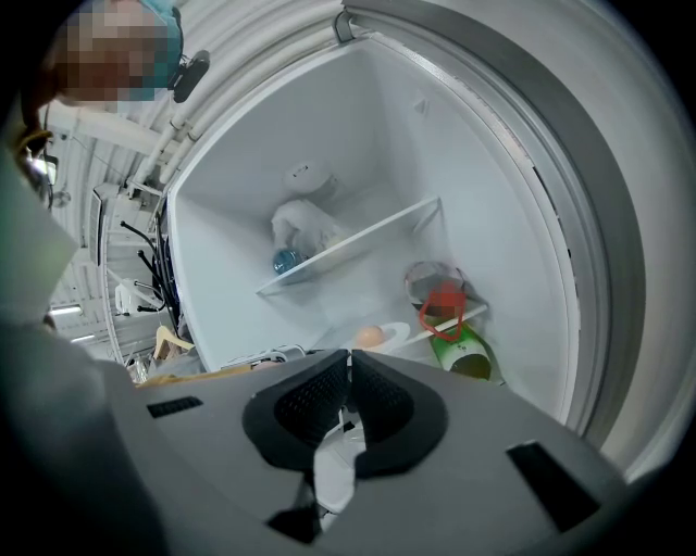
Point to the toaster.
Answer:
can't see any toaster
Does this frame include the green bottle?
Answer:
yes
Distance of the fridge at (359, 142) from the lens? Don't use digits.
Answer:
thirty centimetres
